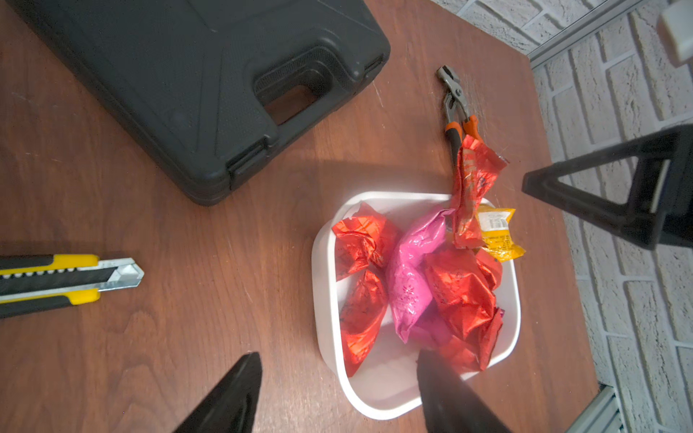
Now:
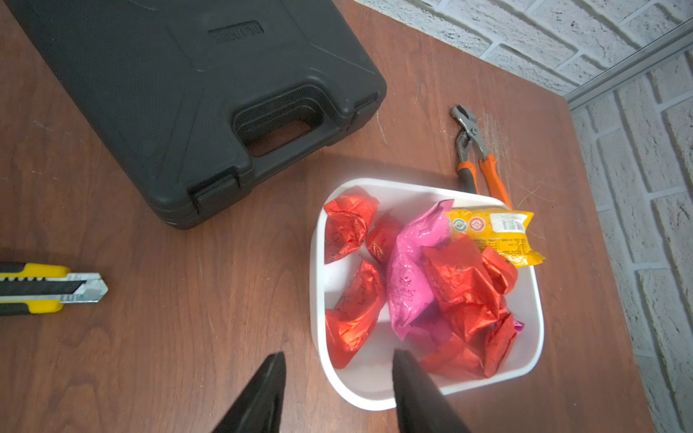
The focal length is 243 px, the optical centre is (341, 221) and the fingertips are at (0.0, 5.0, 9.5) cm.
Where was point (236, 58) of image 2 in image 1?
[247, 16]
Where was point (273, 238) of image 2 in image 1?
[292, 208]
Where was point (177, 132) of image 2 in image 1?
[204, 102]
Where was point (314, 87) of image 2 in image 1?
[324, 49]
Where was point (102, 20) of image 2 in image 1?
out of view
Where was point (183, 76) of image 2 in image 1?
[197, 38]
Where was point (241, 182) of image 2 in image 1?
[268, 153]
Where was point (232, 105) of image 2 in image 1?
[253, 70]
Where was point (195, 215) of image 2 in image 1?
[227, 190]
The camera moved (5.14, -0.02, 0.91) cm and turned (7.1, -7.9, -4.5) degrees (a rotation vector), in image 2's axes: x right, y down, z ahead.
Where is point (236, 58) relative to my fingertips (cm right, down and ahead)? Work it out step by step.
Same point in image 1: (247, 16)
Lens distortion: small
Without the rotation = (247, 16) rotated by (-7.1, 7.9, 4.5) degrees = (303, 64)
Shift in x = 303 - 236 = 67 px
Pixels from centre = 303 - 341 = -38 px
Depth = (focal length · move right - pixels from centre · move ahead) / shift = (243 · 5.14 - (-38) · 0.91) / 67 = (1249.02 - (-34.58)) / 67 = 1283.6 / 67 = 19.2 cm
Right of the camera ≈ -8.3 cm
Down from the camera ≈ -12.2 cm
Offset = (right, down, depth) - fingertips = (-8.3, -12.2, 19.2) - (0.0, 5.0, 9.5) = (-8.3, -17.2, 9.7) cm
Is that point where the fingertips would close? no
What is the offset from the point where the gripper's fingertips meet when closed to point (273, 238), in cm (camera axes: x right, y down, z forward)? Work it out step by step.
Same point in image 1: (292, 208)
Lens distortion: small
Without the rotation = (292, 208) rotated by (-7.1, 7.9, 4.5) degrees = (326, 236)
Shift in x = 326 - 273 = 53 px
Pixels from centre = 326 - 341 = -15 px
Depth = (focal length · move right - pixels from centre · move ahead) / shift = (243 · 5.14 - (-15) · 0.91) / 53 = (1249.02 - (-13.65)) / 53 = 1262.67 / 53 = 23.8 cm
Right of the camera = (x - centre x) · depth / focal length = (273 - 341) · 23.8 / 243 = -6.7 cm
Down from the camera = (y - centre y) · depth / focal length = (238 - 221) · 23.8 / 243 = 1.7 cm
Offset = (right, down, depth) - fingertips = (-6.7, 1.7, 23.8) - (0.0, 5.0, 9.5) = (-6.7, -3.3, 14.3) cm
Is that point where the fingertips would close? no
